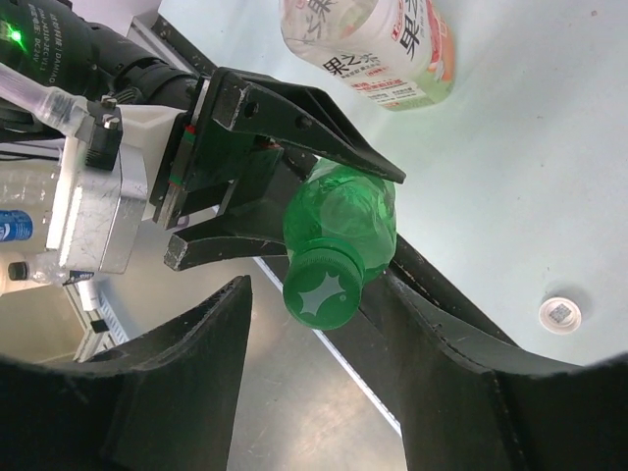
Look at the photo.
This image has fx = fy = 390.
Reading the objects left to right like words in a sentence, does the white cap located at (559, 313) come after or before the green bottle located at (339, 220)?
after
Would the white cap located at (559, 313) need a longer hook than the green bottle located at (339, 220) to pull it in to the camera?
yes
Assuming they are the same real size, which would fill less of this camera's frame, the white cap located at (559, 313) or the green bottle located at (339, 220)?
the white cap
Asked which side of the white cap located at (559, 313) the green bottle located at (339, 220) is on, which answer would be a lie, left or right?
right
If you read the image row by row starting at the bottom edge, which of the green bottle located at (339, 220) or the white cap located at (559, 313) comes up first?
the white cap
